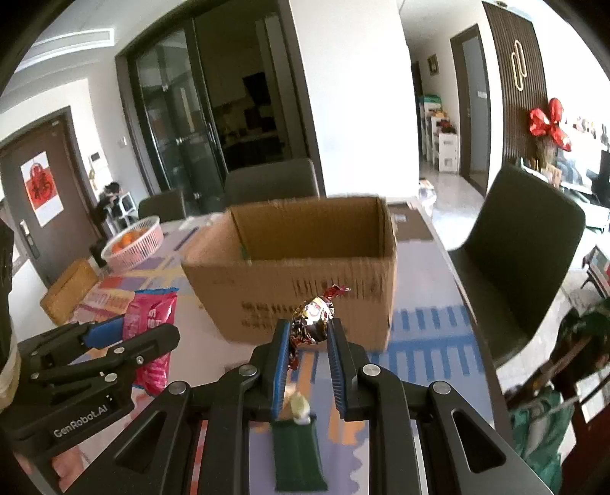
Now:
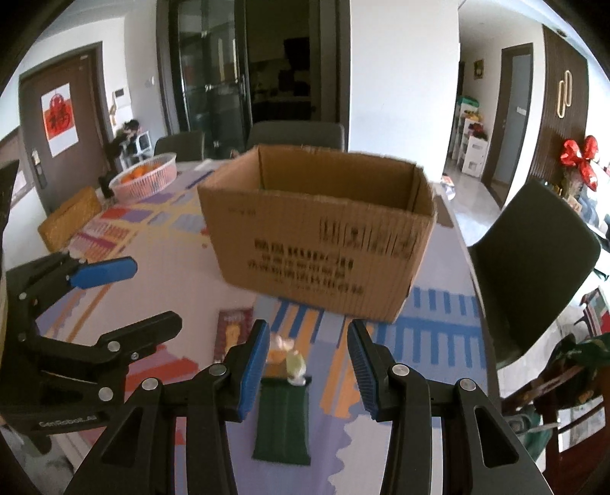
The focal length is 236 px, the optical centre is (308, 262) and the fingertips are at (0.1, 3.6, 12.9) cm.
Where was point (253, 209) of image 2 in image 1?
[233, 279]
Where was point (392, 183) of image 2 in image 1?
[359, 222]
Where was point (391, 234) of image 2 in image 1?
[357, 281]
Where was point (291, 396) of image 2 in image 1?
[300, 434]
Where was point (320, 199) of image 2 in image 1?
[287, 263]
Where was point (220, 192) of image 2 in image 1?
[201, 267]
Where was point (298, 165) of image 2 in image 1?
[271, 221]
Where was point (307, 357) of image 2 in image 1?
[310, 396]
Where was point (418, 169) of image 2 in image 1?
[381, 201]
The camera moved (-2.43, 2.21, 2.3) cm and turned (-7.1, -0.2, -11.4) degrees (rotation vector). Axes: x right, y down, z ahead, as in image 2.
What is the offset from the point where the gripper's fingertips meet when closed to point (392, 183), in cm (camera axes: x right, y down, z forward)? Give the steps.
Same point in image 1: (359, 222)
Lens distortion: too large to triangulate
Depth by eye: about 28.6 cm
Right of the camera: about 11.1 cm
Down from the camera: about -10.5 cm
Offset = (right, down, depth) - fingertips = (11.1, -10.5, 28.6) - (0.1, 3.6, 12.9) = (11.0, -14.1, 15.7) cm
Would the fingertips close on that exact spot? no
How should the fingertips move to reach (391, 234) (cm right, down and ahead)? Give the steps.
Same point in image 1: (357, 281)
Lens distortion: too large to triangulate
Depth by eye: about 17.8 cm
Right of the camera: about 6.6 cm
Down from the camera: about -2.2 cm
Offset = (right, down, depth) - fingertips = (6.6, -2.2, 17.8) - (0.1, 3.6, 12.9) = (6.5, -5.8, 4.9) cm
Would the fingertips close on that exact spot? no
